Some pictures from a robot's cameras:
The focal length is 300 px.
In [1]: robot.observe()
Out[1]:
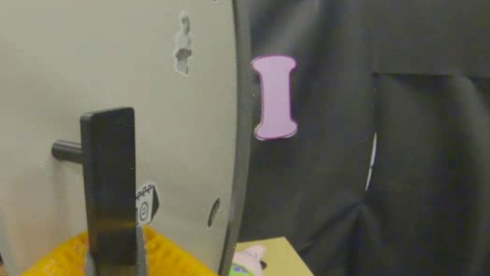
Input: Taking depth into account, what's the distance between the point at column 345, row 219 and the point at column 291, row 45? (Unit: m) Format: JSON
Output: {"estimate_m": 0.782}
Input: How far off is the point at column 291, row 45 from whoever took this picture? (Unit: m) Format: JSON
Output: {"estimate_m": 0.977}
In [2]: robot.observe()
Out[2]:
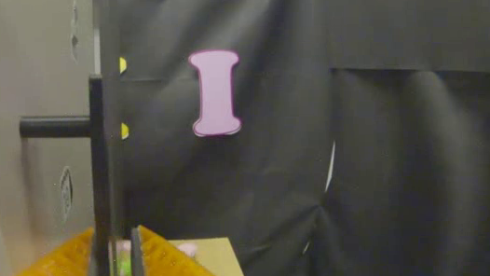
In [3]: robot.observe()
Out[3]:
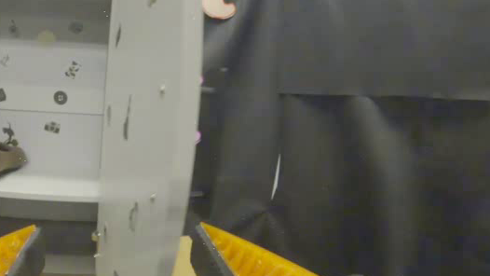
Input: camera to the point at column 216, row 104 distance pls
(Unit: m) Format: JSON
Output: {"estimate_m": 1.123}
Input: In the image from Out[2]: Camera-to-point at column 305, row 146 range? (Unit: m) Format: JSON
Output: {"estimate_m": 1.040}
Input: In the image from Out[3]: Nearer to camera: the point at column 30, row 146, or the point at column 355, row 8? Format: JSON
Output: {"estimate": "point at column 30, row 146"}
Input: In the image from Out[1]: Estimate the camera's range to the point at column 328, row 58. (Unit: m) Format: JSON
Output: {"estimate_m": 1.018}
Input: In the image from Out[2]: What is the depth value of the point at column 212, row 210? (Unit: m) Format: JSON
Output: {"estimate_m": 1.009}
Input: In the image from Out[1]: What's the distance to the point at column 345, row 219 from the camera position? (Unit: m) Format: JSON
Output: {"estimate_m": 1.151}
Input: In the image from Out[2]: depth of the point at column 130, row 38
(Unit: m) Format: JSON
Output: {"estimate_m": 0.843}
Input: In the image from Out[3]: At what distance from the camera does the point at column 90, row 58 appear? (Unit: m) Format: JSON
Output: {"estimate_m": 0.721}
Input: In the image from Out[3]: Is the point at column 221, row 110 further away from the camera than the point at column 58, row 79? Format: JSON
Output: {"estimate": true}
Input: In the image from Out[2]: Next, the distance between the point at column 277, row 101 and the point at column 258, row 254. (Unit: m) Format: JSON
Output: {"estimate_m": 0.637}
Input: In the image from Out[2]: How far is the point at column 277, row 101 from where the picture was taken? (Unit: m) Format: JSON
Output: {"estimate_m": 0.990}
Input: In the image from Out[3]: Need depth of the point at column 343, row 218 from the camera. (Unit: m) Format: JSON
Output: {"estimate_m": 1.085}
